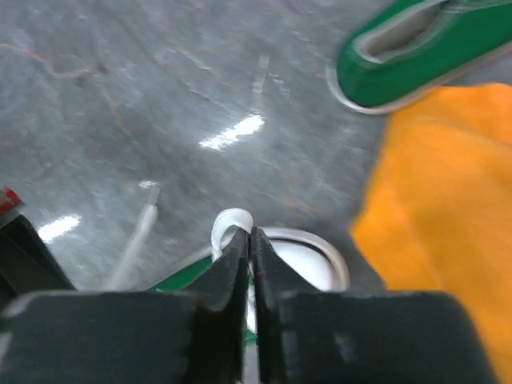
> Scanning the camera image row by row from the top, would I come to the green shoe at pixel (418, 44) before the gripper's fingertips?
yes
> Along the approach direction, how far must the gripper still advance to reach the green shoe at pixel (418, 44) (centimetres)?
13.4
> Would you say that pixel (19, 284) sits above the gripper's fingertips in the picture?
no
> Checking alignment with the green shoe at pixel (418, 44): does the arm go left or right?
right
